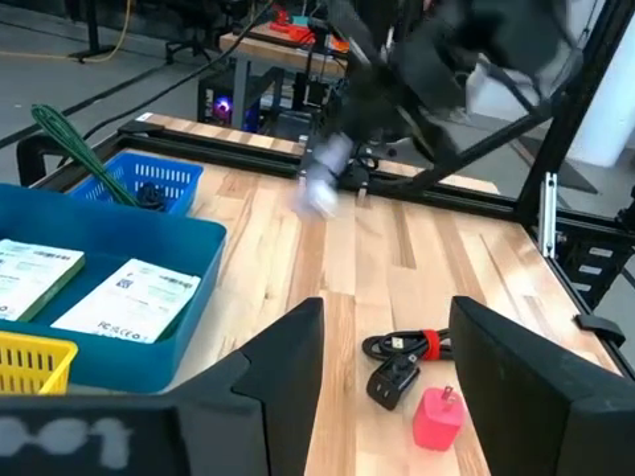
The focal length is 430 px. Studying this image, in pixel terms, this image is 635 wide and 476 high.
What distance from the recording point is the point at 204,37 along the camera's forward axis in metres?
4.680

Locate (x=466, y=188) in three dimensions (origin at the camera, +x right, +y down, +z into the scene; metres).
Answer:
(0.310, -0.103, 0.870)

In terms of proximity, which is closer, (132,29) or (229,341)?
(229,341)

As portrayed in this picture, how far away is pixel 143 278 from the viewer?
456 millimetres

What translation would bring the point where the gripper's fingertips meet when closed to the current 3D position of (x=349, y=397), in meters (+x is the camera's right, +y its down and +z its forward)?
(0.011, 0.127, 0.284)

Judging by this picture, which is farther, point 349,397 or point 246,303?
point 246,303

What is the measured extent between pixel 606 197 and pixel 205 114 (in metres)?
3.353

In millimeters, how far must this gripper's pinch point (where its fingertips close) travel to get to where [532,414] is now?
46

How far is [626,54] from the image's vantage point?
379.7 cm

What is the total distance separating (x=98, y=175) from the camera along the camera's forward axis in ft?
1.800

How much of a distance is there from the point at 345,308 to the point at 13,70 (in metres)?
4.098

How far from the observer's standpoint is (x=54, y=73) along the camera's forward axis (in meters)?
3.682

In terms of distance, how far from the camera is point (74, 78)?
365.3cm

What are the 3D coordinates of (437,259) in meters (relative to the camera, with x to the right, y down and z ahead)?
(0.179, 0.032, 0.625)

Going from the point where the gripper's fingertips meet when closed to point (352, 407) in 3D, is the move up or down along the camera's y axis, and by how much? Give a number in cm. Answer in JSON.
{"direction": "down", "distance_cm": 13.4}

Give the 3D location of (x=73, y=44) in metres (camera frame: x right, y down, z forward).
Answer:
(-2.444, -1.950, 4.499)

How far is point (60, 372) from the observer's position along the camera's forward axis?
0.994 feet

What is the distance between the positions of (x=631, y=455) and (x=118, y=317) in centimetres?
42.3

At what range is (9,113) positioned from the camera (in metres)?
2.868

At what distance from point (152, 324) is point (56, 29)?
18.163 ft

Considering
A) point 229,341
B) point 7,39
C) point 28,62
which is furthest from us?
point 7,39

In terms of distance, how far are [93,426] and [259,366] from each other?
3.5 centimetres

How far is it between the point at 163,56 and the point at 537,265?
501.0cm

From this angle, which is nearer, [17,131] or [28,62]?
[17,131]

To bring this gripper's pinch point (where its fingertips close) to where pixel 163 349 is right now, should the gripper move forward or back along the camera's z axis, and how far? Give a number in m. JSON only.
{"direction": "forward", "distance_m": 0.226}

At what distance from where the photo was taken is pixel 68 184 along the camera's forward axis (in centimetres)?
60.8

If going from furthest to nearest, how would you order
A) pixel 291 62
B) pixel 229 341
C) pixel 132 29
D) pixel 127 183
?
pixel 132 29 → pixel 291 62 → pixel 127 183 → pixel 229 341
